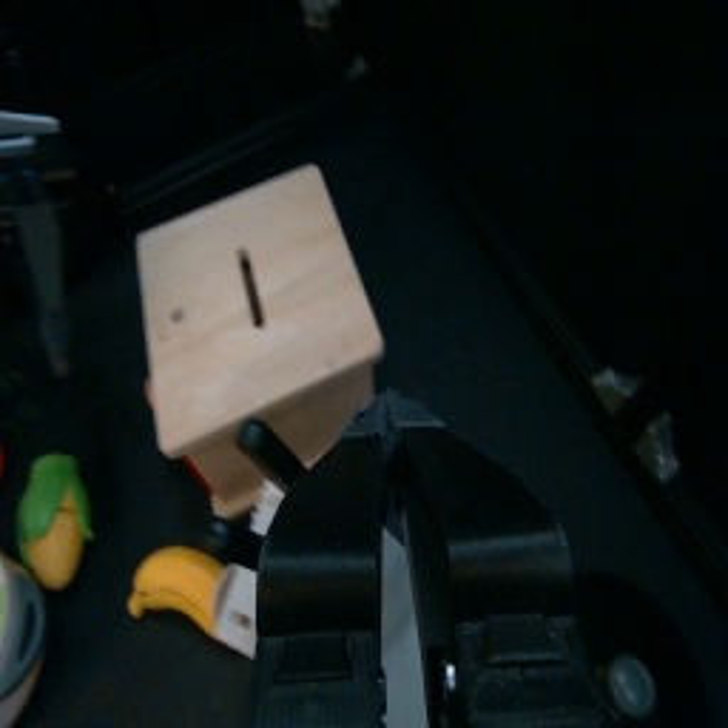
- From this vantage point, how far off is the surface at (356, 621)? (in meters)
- 0.071 meters
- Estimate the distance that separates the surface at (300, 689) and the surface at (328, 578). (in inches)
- 0.5 inches
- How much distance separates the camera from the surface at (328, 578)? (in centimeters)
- 7.1 centimeters
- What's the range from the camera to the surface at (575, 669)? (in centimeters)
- 6.7 centimeters
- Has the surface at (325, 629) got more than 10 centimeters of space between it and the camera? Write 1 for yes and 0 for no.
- 0
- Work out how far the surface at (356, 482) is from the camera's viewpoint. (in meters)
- 0.091 meters
